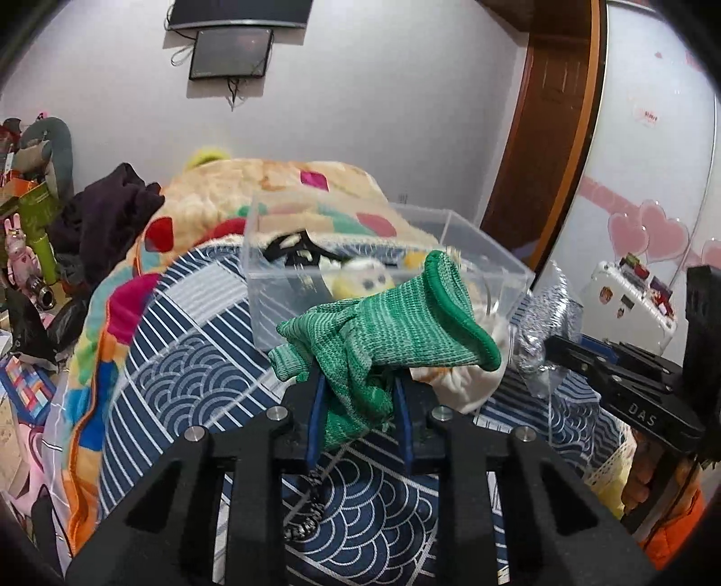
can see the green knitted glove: Y.
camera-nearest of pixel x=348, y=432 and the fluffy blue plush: No fluffy blue plush visible.
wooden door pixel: x=549, y=135
